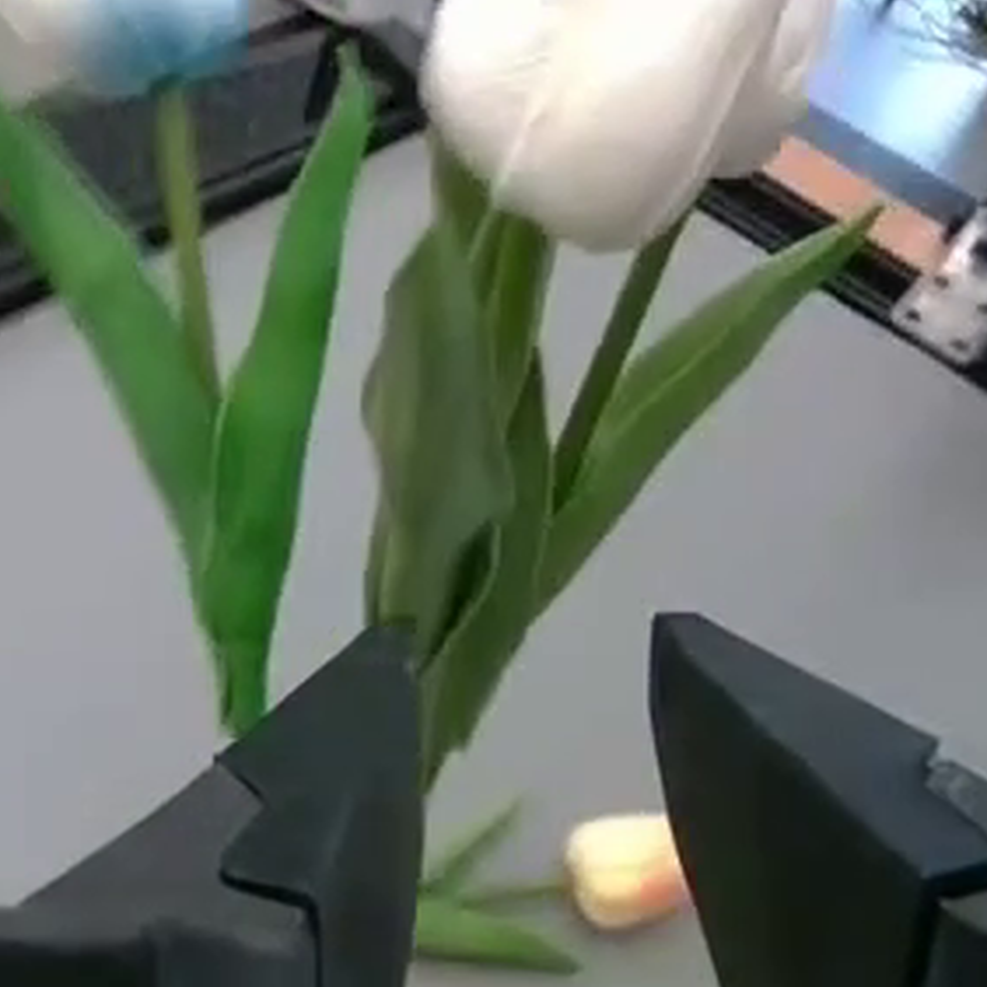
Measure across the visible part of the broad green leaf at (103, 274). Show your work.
Real span ≈ 1.4 cm
Opposite edges: (61, 298), (141, 254)
Span in pixels = √((141 - 61)² + (298 - 254)²) = 91 px
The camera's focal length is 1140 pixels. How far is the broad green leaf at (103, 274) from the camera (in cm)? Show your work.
Depth = focal length · real span / span in pixels = 1140 · 1.4 / 91 = 17.5 cm
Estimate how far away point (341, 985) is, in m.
0.070
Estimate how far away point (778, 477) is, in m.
0.531
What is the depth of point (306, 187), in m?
0.173
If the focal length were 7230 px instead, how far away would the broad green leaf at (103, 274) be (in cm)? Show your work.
Depth = focal length · real span / span in pixels = 7230 · 1.4 / 91 = 111.2 cm
